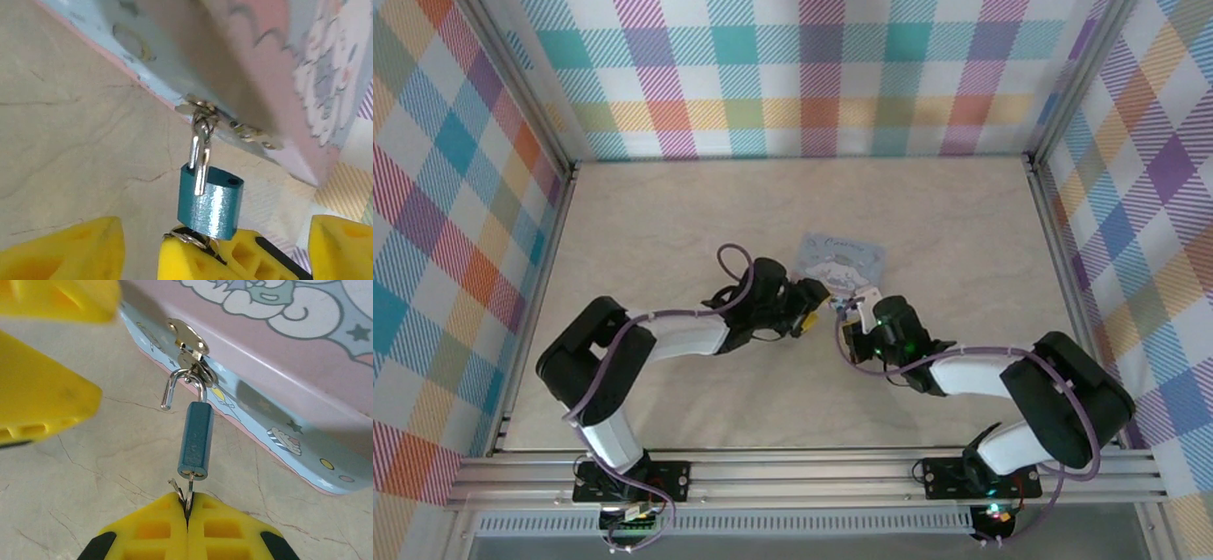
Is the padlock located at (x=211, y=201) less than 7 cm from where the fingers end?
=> yes
